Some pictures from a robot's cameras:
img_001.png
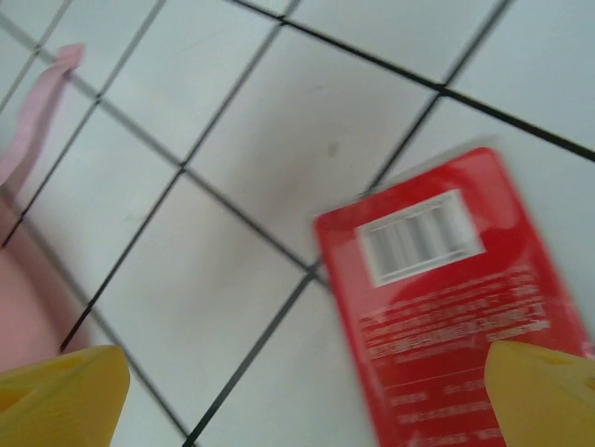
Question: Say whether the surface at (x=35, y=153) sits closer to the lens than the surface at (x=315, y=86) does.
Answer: No.

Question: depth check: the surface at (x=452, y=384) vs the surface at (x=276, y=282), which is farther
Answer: The surface at (x=276, y=282).

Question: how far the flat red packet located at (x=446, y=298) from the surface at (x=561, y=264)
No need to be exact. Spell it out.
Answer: Forty-two millimetres.

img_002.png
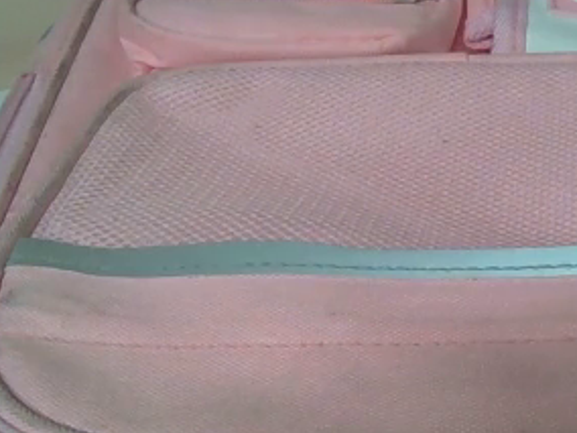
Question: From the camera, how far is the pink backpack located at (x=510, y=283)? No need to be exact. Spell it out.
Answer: One hundred sixty-two millimetres.

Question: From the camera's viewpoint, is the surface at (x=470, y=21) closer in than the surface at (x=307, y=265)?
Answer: No.

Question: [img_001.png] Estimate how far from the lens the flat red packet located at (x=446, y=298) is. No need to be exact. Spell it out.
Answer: One hundred thirty-seven millimetres.

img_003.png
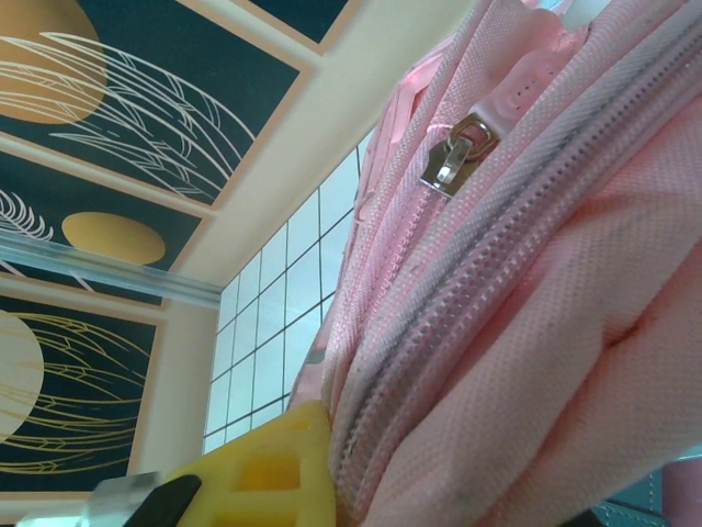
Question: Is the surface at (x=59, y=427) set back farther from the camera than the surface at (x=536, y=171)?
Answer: Yes.

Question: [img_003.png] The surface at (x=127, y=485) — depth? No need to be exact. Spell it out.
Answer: One hundred seventy millimetres.

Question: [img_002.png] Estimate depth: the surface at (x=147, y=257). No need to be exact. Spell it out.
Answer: One hundred eighty-eight millimetres.

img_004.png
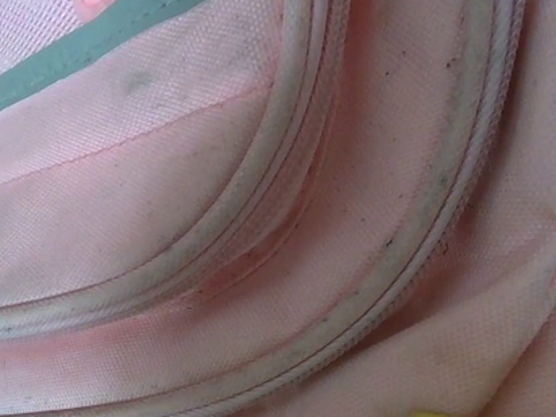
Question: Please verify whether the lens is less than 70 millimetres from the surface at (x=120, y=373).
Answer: No.

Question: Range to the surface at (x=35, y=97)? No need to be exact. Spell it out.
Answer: One hundred sixteen millimetres.

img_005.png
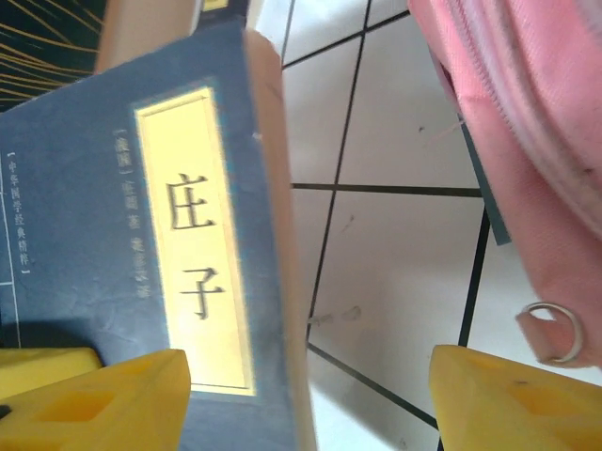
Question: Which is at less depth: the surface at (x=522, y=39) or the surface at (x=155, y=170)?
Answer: The surface at (x=522, y=39).

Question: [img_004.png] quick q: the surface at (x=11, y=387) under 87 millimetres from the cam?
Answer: No.

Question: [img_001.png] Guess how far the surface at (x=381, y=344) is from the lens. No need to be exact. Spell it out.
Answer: One hundred forty-four millimetres.

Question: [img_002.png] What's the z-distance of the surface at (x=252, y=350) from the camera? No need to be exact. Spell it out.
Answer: One hundred sixty-two millimetres.

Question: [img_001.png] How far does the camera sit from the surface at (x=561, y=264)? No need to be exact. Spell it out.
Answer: One hundred thirty millimetres.

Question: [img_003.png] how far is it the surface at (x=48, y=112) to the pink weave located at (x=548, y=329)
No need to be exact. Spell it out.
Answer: Six hundred ninety-eight millimetres.

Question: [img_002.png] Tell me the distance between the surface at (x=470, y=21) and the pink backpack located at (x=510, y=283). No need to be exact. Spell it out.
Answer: One hundred twenty-nine millimetres.

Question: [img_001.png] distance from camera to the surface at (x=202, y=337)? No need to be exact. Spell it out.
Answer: One hundred eighty-two millimetres.

